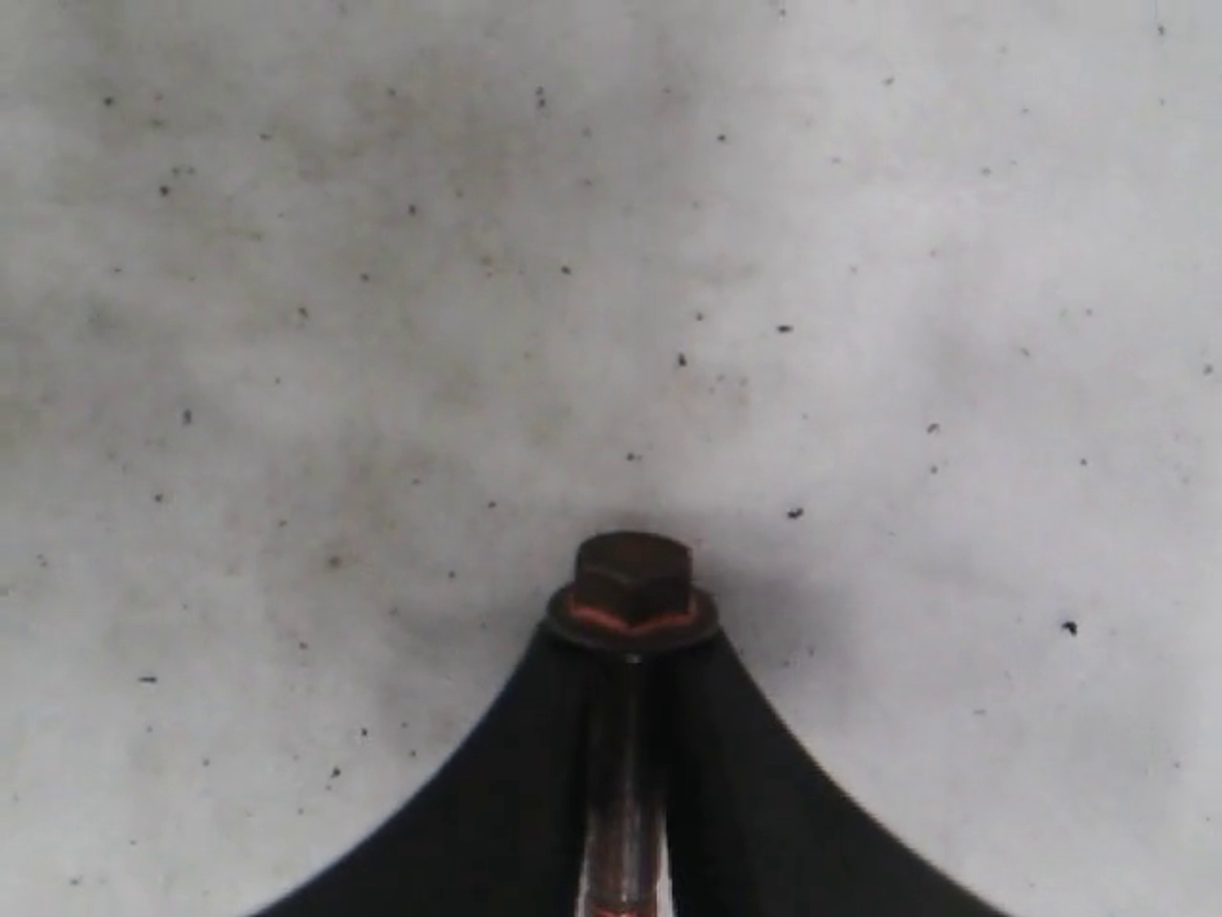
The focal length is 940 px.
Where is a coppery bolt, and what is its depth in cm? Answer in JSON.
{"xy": [634, 574], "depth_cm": 10.9}
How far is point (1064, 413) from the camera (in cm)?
12.7
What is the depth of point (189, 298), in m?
0.121
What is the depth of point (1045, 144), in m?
0.120
